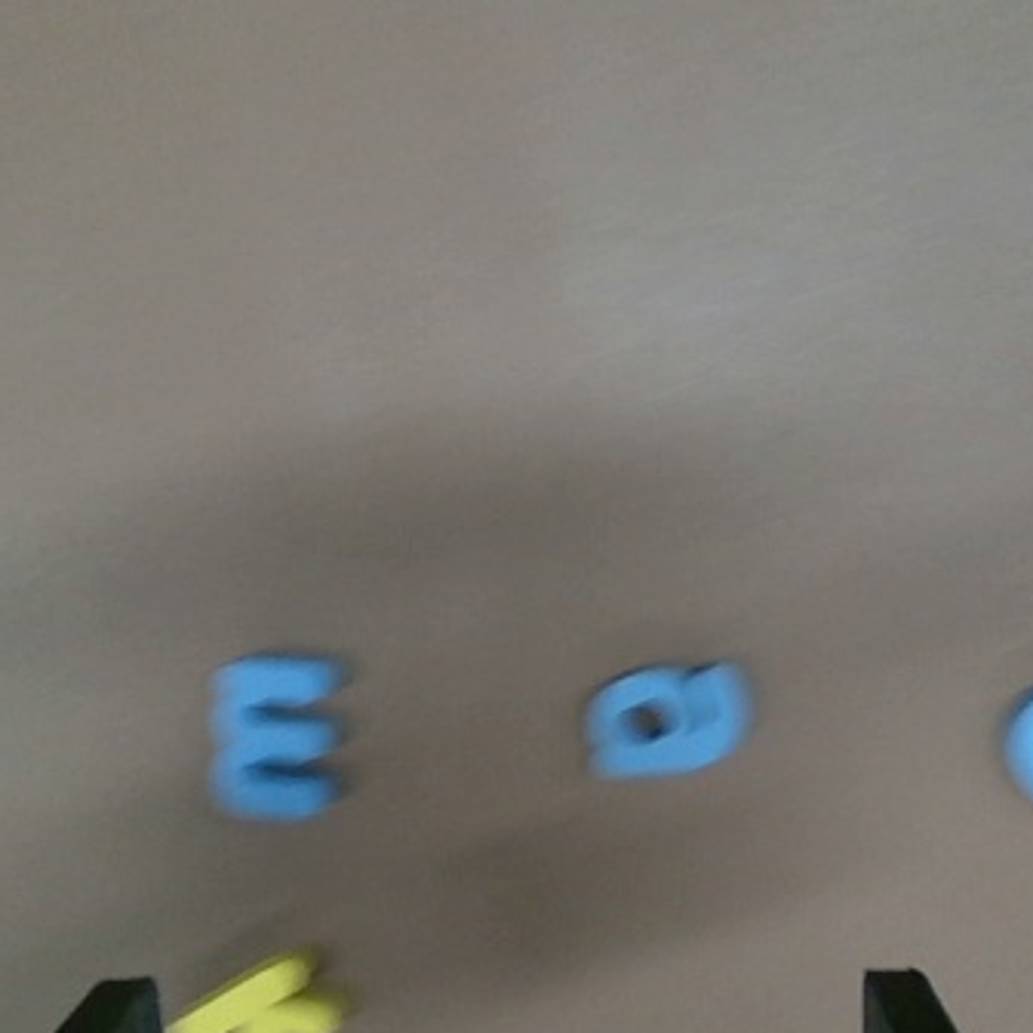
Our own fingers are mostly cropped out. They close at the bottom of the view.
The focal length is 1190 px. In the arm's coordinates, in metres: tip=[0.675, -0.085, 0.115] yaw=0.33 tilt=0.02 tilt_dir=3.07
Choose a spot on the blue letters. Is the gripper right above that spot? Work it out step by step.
Blue letters: pixel (665, 724)
Spot straight below the gripper: (553, 751)
Error right in the image: about 0.027 m
Error up in the image: about 0.008 m
Image right, in the arm's axes = (cos(yaw), sin(yaw)) = (cos(0.33), sin(0.33)) = (0.946, 0.324)
Image up, in the arm's axes = (-sin(yaw), cos(yaw)) = (-0.324, 0.946)
Move = error right * image right + error up * image up = 0.027 * (0.946, 0.324) + 0.008 * (-0.324, 0.946) = (0.023, 0.016) m
Goal = tip + move = (0.675, -0.085) + (0.023, 0.016) = (0.698, -0.069) m
Distance to move = sqrt(0.023^2 + 0.016^2) = 0.028 m
Lined up (within 0.02 m)? 0.028 >= 0.02, so no
